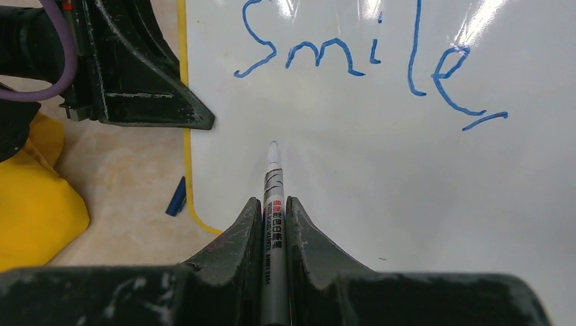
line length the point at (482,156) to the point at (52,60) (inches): 12.0
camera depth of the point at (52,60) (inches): 9.3
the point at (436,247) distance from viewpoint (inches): 9.5
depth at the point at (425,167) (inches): 8.5
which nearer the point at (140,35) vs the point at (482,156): point at (482,156)
